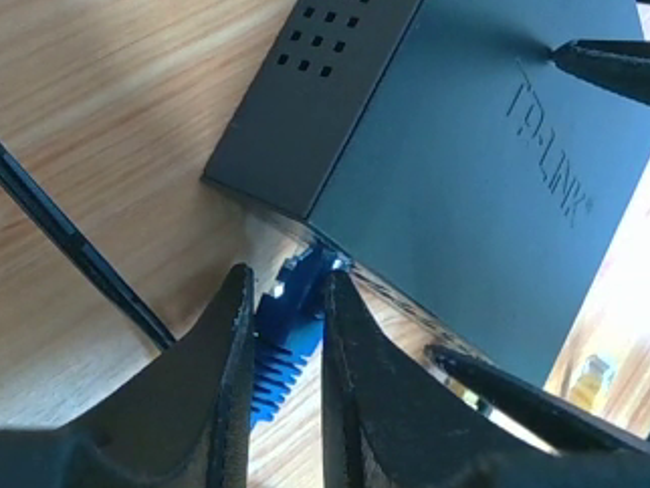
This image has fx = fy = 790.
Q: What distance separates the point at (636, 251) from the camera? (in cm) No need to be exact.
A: roughly 40 cm
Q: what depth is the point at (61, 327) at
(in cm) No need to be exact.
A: roughly 13 cm
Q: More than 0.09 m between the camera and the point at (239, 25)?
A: yes
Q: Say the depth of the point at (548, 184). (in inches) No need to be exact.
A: roughly 8 in
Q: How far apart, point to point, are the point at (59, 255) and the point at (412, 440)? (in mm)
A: roughly 69 mm
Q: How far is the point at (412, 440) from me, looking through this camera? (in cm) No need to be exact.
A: roughly 7 cm
